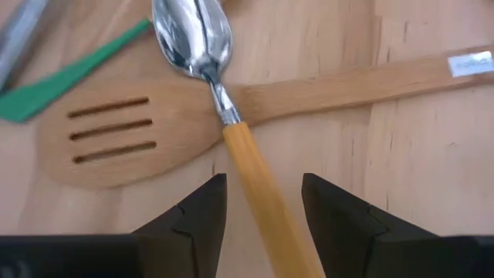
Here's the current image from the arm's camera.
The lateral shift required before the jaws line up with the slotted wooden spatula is 77 mm left.
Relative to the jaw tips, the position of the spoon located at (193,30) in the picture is higher.
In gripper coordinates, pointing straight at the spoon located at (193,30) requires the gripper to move up.
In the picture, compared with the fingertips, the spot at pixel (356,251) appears lower.
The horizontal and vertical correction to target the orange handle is 9 mm right and 28 mm down.
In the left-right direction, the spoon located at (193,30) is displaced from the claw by 38 mm left.
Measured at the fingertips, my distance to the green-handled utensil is 143 mm.
